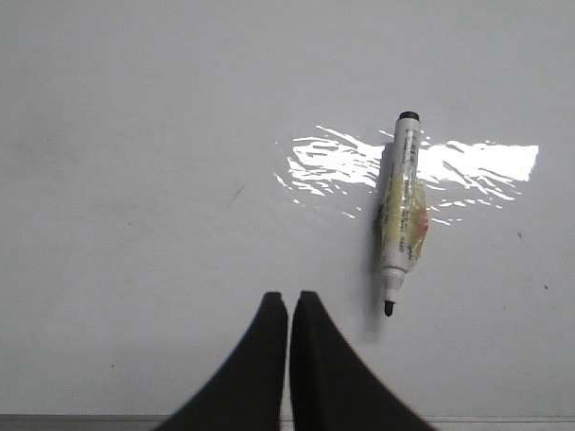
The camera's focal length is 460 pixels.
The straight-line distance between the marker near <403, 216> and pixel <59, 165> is 216mm.
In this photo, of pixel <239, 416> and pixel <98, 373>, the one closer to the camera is pixel <239, 416>.
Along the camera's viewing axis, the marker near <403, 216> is 273mm out.
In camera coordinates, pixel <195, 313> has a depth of 269mm.
